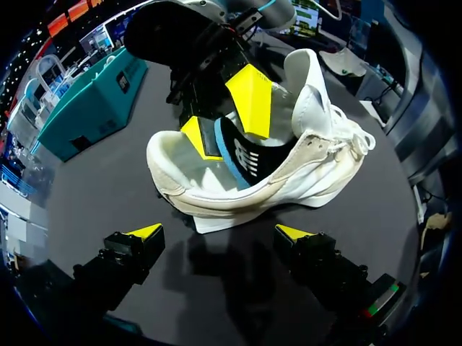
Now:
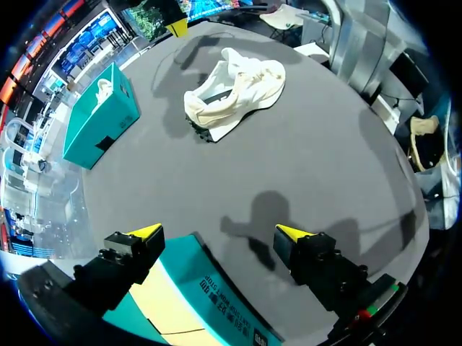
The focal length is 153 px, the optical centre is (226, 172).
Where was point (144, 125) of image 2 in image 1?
[125, 141]
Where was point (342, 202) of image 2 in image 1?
out of view
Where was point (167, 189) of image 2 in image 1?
hidden
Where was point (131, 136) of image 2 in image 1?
[106, 151]
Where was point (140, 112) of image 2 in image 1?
[129, 119]
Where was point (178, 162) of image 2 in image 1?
hidden
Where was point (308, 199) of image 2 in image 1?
out of view
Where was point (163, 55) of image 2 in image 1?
hidden
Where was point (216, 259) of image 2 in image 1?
out of view
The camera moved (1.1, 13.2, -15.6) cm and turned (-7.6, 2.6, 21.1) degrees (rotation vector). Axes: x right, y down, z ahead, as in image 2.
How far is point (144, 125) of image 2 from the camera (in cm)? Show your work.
In image 1: (125, 141)
Lens distortion: too large to triangulate
Depth by eye ≈ 40.3 cm
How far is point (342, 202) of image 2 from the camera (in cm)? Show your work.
In image 1: out of view, so can't triangulate
Depth by eye ≈ 24.7 cm
